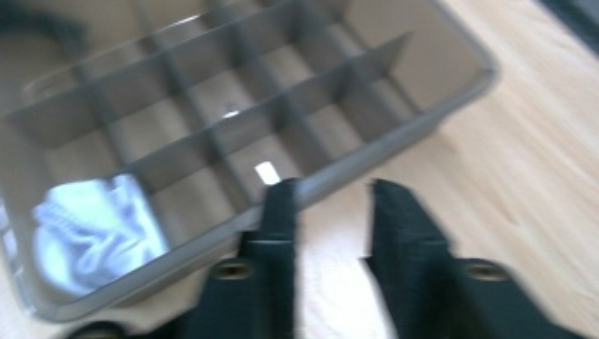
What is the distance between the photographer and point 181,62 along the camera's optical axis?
0.981 feet

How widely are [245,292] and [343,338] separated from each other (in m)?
0.212

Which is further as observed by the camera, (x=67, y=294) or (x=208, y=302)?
(x=67, y=294)

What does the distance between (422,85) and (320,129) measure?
0.090 meters

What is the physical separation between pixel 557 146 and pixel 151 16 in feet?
1.200

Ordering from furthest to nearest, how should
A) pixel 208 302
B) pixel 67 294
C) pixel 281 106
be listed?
pixel 281 106 → pixel 67 294 → pixel 208 302

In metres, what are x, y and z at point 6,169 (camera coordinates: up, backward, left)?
(0.000, -0.219, 0.169)

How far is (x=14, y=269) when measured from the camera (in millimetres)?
183

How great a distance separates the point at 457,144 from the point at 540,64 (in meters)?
0.129

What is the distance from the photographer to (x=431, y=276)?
7.6cm

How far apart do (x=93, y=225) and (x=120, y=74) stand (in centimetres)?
11.5

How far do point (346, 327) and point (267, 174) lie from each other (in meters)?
0.125

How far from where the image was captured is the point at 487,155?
1.031 feet

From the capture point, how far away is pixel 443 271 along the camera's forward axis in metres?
0.075

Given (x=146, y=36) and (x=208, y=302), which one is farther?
(x=146, y=36)

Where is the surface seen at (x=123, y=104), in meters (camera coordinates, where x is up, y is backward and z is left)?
(0.051, -0.301, 0.137)

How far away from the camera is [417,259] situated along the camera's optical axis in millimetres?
75

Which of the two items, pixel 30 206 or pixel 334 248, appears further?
pixel 334 248

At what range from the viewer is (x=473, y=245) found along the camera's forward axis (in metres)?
0.282

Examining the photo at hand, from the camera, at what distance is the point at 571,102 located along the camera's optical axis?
1.123 ft

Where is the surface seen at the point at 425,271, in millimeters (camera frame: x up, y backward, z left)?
(-20, -76, -25)

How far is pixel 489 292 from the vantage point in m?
0.063

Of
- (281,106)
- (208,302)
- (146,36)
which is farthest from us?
(146,36)
